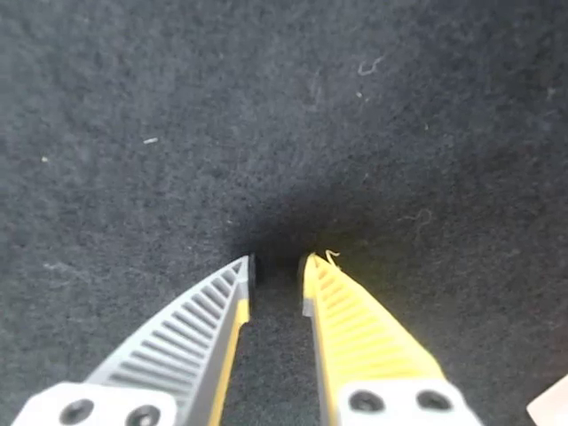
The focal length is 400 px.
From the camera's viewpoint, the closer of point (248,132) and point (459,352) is point (248,132).
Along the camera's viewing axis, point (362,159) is 10.5 cm out.
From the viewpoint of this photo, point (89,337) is 13.2 cm away.
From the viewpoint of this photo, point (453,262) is 12.0 cm away.
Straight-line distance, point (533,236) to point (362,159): 5.6 cm.
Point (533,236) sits 11.6 cm from the camera.
